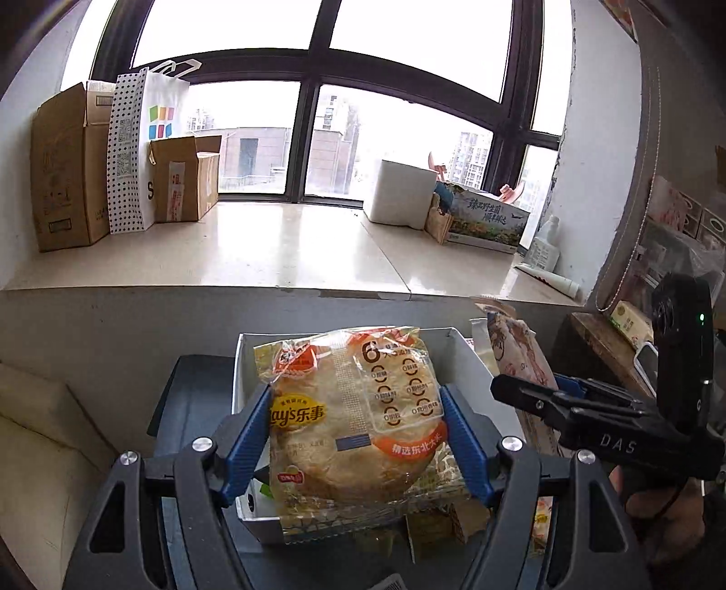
Q1. Please tell me the depth of the pink packet @ 517,350 as seen from the camera. Use a full sentence.
A1. Measured from the camera, the pink packet @ 517,350 is 17.2 cm away.

Q2. Is the surface at 159,176 further back in the scene than the white foam box @ 399,191? (yes/no)
A2. No

Q3. Depth to the printed carton @ 490,218, please. Use a full sentence.
A3. Relative to the camera, the printed carton @ 490,218 sits at a depth of 71.0 cm.

Q4. Of the surface at 234,340 and the surface at 540,127, which one is farther from the camera? Use a full sentence.
A4. Comparing the surface at 234,340 and the surface at 540,127, the more distant object is the surface at 540,127.

Q5. Tell me the distance from the viewpoint to the surface at 238,261. Use a full sentence.
A5. The surface at 238,261 appears at a camera distance of 42.6 cm.

Q6. Can you see whether the surface at 363,195 or the surface at 453,281 is farther from the camera? Use a full sentence.
A6. Seen from the camera, of the surface at 363,195 and the surface at 453,281 the further one is the surface at 363,195.

Q7. Estimate the camera's range to the surface at 169,402. Tell me briefly.
A7. The surface at 169,402 is at a depth of 32.2 cm.

